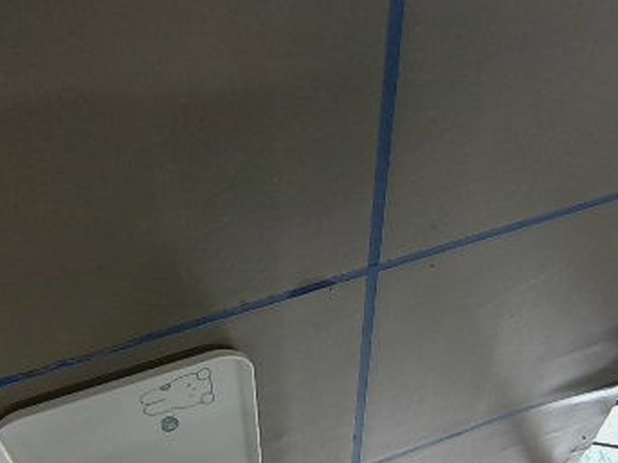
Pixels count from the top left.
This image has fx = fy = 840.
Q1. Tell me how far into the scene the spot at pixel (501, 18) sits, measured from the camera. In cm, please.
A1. That's 53.9 centimeters.

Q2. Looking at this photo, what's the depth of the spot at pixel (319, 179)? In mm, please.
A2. 591 millimeters from the camera.

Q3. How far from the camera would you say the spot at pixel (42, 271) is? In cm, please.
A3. Depth: 56.0 centimeters.

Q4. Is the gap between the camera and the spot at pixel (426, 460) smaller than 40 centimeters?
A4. no

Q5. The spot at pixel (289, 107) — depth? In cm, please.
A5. Depth: 53.1 centimeters.

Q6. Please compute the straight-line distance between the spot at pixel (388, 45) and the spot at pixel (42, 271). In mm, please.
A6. approx 270 millimeters

